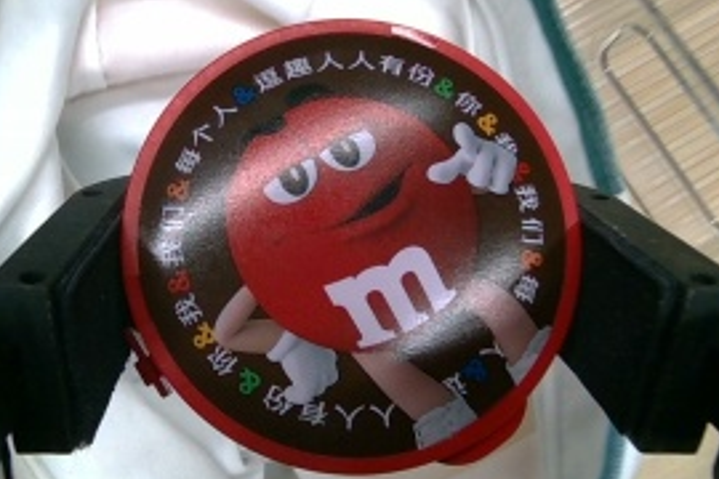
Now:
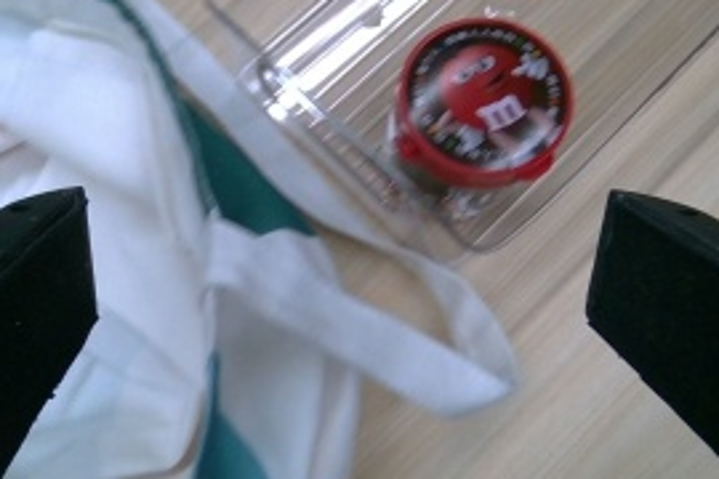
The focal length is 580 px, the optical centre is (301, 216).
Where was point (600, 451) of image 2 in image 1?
out of view
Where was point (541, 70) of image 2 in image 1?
out of view
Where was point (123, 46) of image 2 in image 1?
out of view
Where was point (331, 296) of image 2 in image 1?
hidden
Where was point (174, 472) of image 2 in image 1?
hidden
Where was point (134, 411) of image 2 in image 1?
hidden
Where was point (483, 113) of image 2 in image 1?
out of view
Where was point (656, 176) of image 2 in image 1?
out of view
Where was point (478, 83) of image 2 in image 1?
out of view
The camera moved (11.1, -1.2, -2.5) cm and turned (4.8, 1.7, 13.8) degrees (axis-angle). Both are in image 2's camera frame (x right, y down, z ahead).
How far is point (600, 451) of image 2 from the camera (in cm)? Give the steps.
Same point in image 1: out of view, so can't triangulate
Depth by eye ≈ 25.8 cm
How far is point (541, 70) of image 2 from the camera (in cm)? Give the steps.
Same point in image 1: out of view, so can't triangulate
Depth by eye ≈ 21.4 cm
